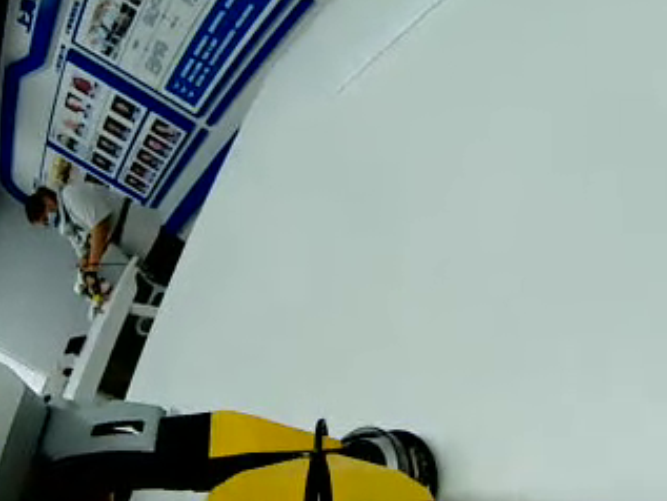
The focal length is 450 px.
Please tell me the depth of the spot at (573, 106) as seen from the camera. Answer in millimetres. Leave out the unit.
163
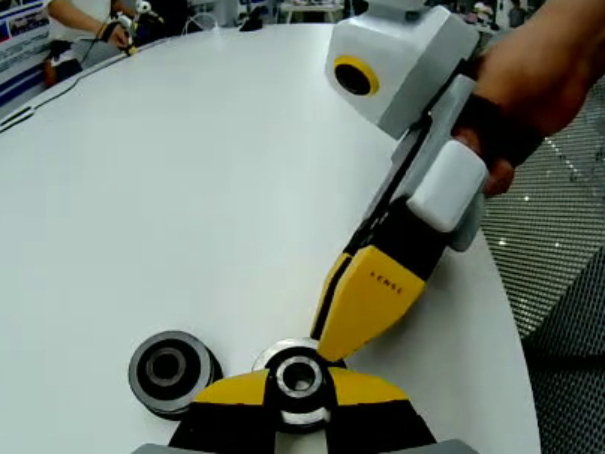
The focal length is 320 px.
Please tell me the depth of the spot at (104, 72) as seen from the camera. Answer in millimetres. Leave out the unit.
820
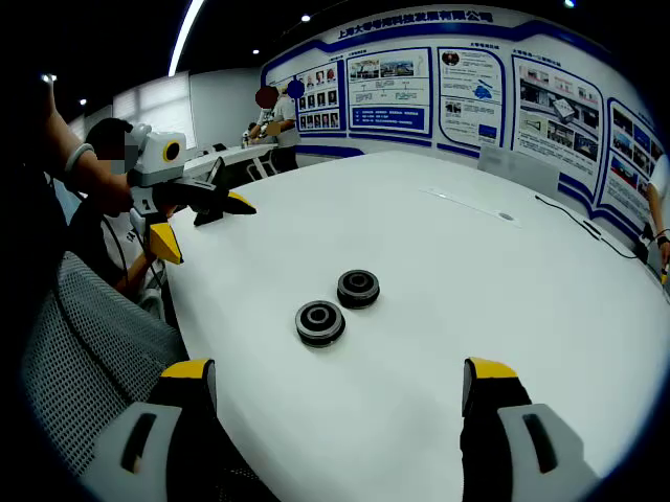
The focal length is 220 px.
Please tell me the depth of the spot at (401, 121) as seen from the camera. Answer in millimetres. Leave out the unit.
2045
